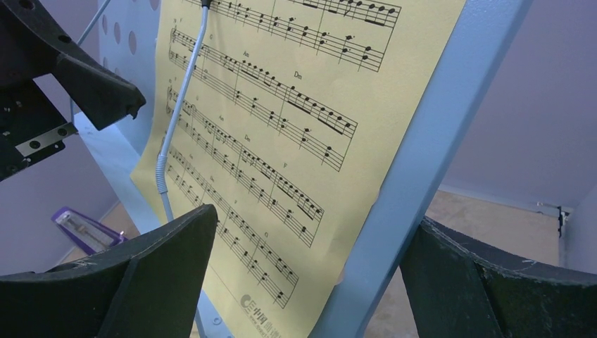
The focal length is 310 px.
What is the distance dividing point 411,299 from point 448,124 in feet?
0.23

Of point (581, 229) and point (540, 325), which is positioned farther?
point (581, 229)

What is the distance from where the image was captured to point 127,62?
290mm

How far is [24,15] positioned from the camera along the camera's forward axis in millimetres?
203

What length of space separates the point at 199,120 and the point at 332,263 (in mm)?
131

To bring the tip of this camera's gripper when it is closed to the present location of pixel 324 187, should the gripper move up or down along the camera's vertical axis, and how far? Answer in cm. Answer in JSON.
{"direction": "up", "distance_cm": 2.0}

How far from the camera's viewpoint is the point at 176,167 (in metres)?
0.23

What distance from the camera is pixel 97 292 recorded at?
0.07 m

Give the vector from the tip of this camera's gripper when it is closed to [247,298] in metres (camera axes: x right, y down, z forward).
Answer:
(-0.031, 0.046, 0.026)

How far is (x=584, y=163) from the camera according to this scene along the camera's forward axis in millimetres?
577

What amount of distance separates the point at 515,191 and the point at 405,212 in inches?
28.74

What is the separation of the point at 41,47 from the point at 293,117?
19.6cm

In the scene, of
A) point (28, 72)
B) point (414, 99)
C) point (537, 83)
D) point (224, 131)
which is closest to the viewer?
point (414, 99)

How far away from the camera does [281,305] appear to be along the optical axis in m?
0.16

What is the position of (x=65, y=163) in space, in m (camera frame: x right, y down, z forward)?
(-0.667, -0.028, 0.842)

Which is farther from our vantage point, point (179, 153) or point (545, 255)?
point (545, 255)

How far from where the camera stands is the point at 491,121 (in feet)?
1.97

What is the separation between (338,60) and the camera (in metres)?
0.12

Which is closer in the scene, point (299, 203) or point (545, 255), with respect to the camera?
point (299, 203)

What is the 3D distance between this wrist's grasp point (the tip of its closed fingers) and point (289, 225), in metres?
0.007

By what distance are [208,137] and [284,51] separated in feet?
0.28

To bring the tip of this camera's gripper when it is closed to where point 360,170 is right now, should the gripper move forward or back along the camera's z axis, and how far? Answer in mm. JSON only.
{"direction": "back", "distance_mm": 25}

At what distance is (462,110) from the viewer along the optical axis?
0.10 meters

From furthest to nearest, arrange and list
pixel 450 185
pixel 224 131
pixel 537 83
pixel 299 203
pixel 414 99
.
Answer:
pixel 450 185
pixel 537 83
pixel 224 131
pixel 299 203
pixel 414 99

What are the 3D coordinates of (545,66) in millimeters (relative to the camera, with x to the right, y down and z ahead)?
(395, -175, 495)

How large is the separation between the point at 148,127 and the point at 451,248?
0.879 ft

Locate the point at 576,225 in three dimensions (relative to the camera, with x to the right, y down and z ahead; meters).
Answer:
(0.555, 0.107, 0.615)
